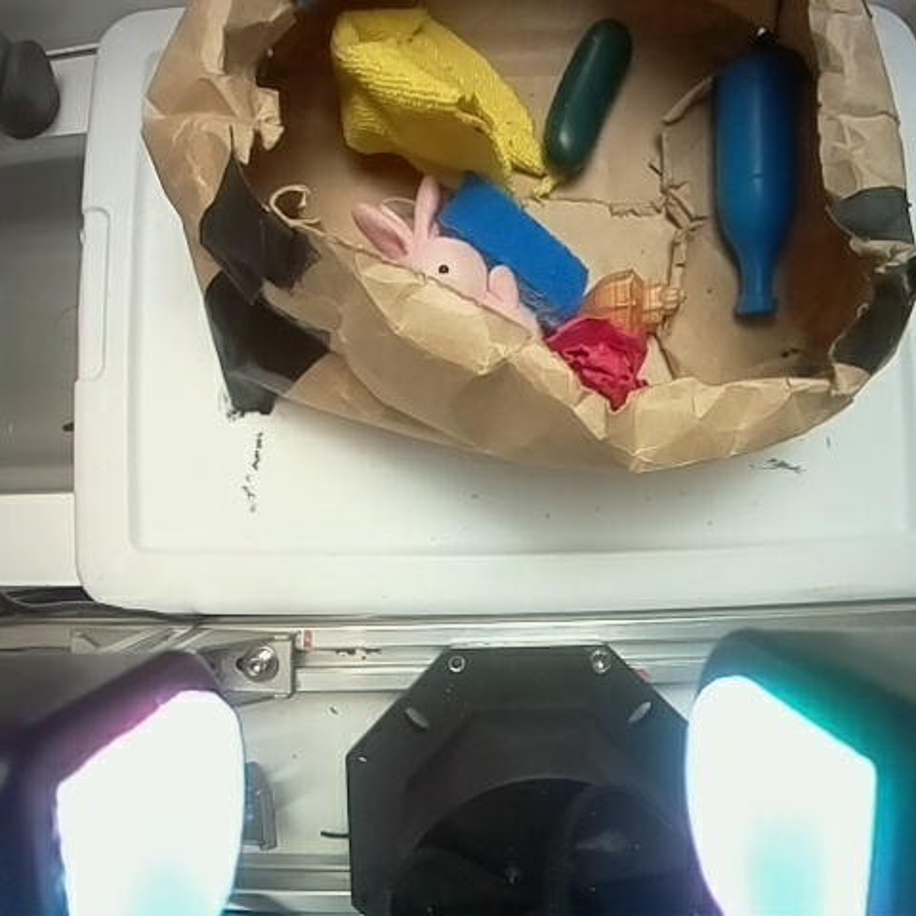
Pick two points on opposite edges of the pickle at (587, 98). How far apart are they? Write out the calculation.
Real size ~ 2.6 cm
Edge pixels: (557, 86), (610, 108)
Size in pixels = sqrt((610 - 557)**2 + (108 - 86)**2) = 57 px
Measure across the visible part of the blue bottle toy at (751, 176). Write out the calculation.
Real size ~ 3.4 cm
Edge pixels: (714, 176), (796, 176)
Size in pixels = 796 - 714 = 82 px
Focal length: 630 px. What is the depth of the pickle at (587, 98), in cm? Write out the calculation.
Distance = focal length * real size / size in pixels = 630 * 2.6 / 57 = 28.7 cm
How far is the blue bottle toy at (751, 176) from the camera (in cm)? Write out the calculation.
Distance = focal length * real size / size in pixels = 630 * 3.4 / 82 = 26.1 cm
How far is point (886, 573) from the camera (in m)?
0.268
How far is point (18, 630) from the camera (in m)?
0.286
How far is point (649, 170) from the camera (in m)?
0.290
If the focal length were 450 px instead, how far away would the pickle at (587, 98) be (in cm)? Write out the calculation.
Distance = focal length * real size / size in pixels = 450 * 2.6 / 57 = 20.5 cm
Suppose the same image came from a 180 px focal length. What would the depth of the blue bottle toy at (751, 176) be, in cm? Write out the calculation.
Distance = focal length * real size / size in pixels = 180 * 3.4 / 82 = 7.5 cm
